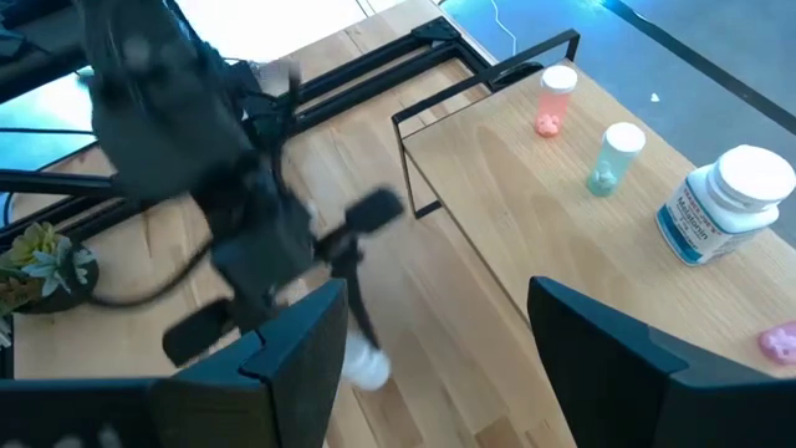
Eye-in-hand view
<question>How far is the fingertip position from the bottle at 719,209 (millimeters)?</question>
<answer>235 millimeters</answer>
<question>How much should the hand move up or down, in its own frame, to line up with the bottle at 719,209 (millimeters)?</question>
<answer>down: 23 millimeters</answer>
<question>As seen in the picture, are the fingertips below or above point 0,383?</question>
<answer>above</answer>
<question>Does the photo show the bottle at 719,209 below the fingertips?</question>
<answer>no</answer>
